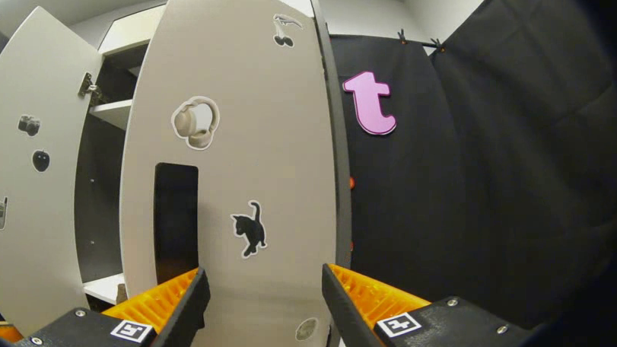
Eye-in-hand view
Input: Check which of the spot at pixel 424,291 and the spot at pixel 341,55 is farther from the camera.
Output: Checking the spot at pixel 424,291 against the spot at pixel 341,55, the farther from the camera turns out to be the spot at pixel 341,55.
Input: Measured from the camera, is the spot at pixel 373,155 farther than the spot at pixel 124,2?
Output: Nope
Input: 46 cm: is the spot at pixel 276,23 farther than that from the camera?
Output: Nope
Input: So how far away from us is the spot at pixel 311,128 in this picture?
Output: Along the camera's viewing axis, the spot at pixel 311,128 is 29.9 cm out.
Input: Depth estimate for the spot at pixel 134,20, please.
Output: From where the picture was taken, the spot at pixel 134,20 is about 36.2 cm away.
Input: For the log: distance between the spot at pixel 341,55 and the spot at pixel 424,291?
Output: distance from the spot at pixel 341,55 to the spot at pixel 424,291 is roughly 107.8 cm
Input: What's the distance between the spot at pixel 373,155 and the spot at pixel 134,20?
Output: In the real scene, the spot at pixel 373,155 and the spot at pixel 134,20 are separated by 86.3 cm, point to point.
